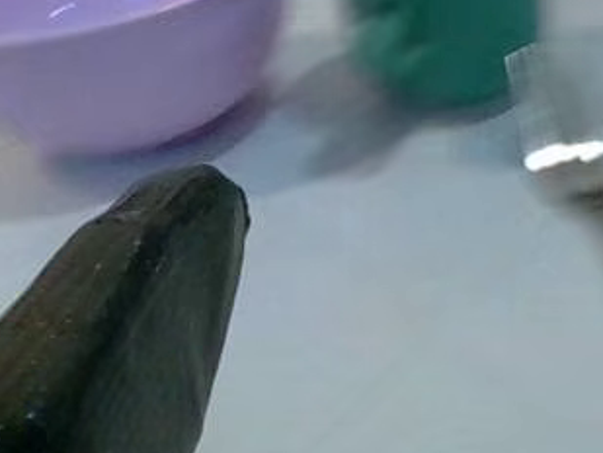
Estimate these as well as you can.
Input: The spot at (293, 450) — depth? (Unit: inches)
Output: The camera is 7.1 inches from the spot at (293, 450).
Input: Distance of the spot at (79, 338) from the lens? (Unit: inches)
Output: Roughly 2.7 inches.
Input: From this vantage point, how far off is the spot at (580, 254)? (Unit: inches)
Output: Around 8.4 inches.
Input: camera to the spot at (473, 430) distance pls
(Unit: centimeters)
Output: Somewhere near 17.5 centimeters.
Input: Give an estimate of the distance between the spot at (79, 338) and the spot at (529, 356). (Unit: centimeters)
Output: I get 14.3 centimeters.
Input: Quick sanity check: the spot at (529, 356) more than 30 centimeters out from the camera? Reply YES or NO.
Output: NO.
